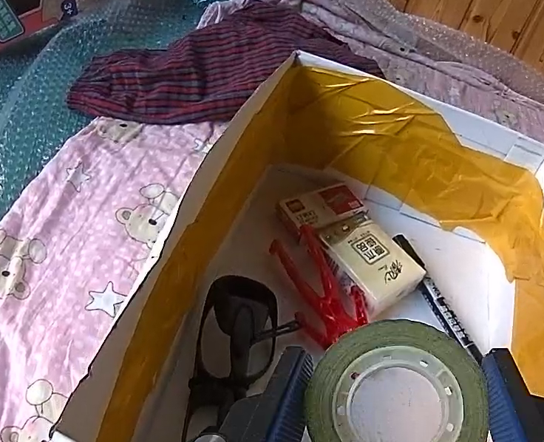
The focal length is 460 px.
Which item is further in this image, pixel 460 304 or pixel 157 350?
pixel 460 304

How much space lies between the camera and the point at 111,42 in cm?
53.9

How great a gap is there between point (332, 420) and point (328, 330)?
0.20 meters

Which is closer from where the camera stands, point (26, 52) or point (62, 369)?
point (62, 369)

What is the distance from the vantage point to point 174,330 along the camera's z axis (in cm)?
26.7

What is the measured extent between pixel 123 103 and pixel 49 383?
28.4 centimetres

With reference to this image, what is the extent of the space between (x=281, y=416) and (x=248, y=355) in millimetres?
181

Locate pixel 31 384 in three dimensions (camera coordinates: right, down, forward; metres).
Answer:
(-0.162, 0.099, 0.251)

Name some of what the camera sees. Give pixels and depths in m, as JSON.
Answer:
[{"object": "black marker", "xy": [440, 305], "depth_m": 0.326}, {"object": "red clip", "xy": [330, 296], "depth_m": 0.314}, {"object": "small red-and-white carton", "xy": [321, 205], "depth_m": 0.377}, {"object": "cream eraser pack", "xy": [374, 257], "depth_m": 0.331}, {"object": "green tape roll", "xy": [396, 405], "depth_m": 0.109}]

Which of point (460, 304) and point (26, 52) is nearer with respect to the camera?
point (460, 304)

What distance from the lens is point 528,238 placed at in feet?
1.02

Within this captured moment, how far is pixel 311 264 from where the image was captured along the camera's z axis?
13.50 inches

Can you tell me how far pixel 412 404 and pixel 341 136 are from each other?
289 millimetres

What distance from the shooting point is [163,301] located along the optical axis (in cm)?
23.6

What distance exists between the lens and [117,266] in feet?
1.07

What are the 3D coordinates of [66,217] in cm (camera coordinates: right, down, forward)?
(-17.1, -0.4, 34.7)

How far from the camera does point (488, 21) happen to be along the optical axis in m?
0.60

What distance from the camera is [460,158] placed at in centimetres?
34.9
